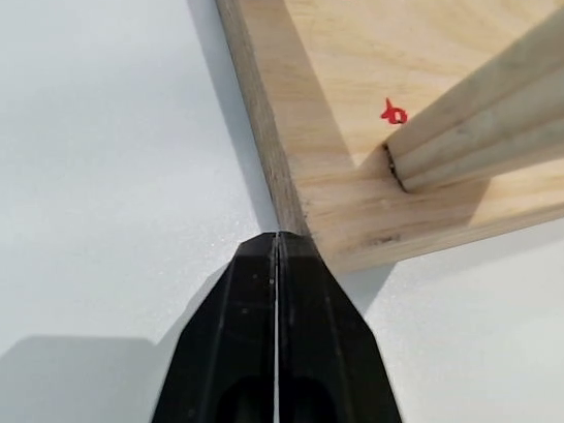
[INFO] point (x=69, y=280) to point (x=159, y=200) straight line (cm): 4.0
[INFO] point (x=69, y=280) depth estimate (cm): 10.1
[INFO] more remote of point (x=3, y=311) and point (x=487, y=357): point (x=487, y=357)
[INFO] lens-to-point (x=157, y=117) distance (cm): 13.2
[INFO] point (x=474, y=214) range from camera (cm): 10.6
